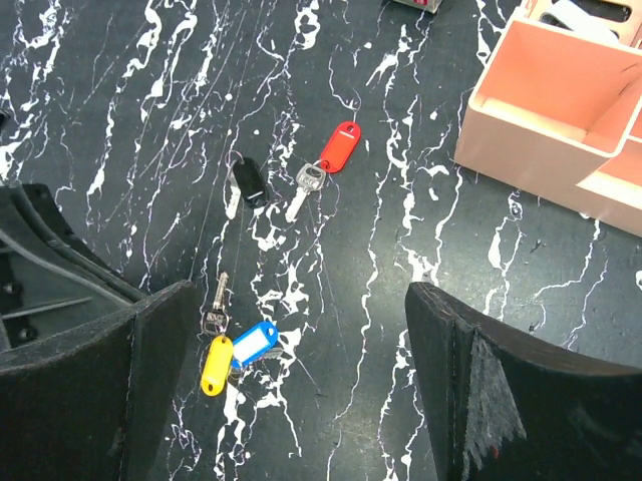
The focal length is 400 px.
**Question:** If a scanner bar swept this photo starting at its right side, which would it pass over sooner, the yellow key near (x=217, y=368) or the red key near (x=346, y=135)?
**Answer:** The red key

**Question:** In a coordinate system for this image where y increases upward, would the yellow key near (x=217, y=368) get a lower y value than the red key near (x=346, y=135)?
**Answer:** Yes

**Question:** Taking the top-left corner as the origin, which would have the minimum y pixel coordinate, the yellow key near (x=217, y=368) or the red key near (x=346, y=135)?
**Answer:** The red key

**Question:** In the camera's image, would moving the red key near (x=346, y=135) straight to the right head it toward the yellow key near (x=217, y=368)?
**Answer:** No

